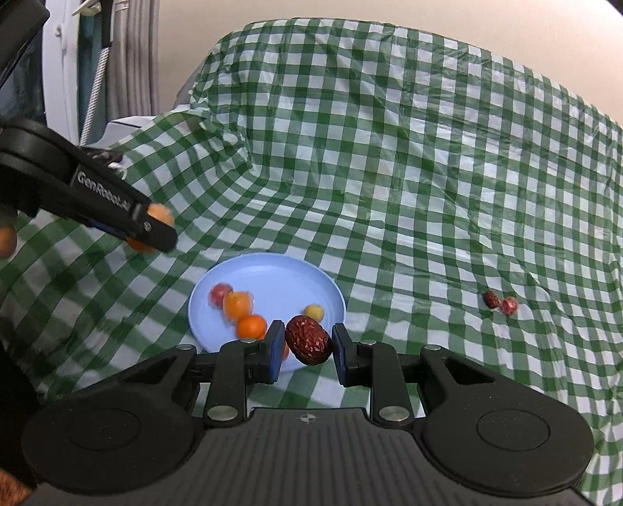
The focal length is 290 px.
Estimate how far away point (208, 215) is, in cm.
52.5
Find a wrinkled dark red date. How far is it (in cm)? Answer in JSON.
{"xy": [308, 339], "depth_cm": 13.1}
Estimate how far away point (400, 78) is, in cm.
53.3
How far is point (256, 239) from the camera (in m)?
0.506
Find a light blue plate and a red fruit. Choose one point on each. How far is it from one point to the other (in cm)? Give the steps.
Light blue plate: at (282, 283), depth: about 41.9 cm
Red fruit: at (219, 290), depth: about 36.8 cm
Offset across the image: about 7.9 cm
Depth offset = 41.9 - 36.8 = 5.1 cm
Total distance = sqrt(offset across the image^2 + depth offset^2) = sqrt(7.9^2 + 5.1^2) = 9.4 cm
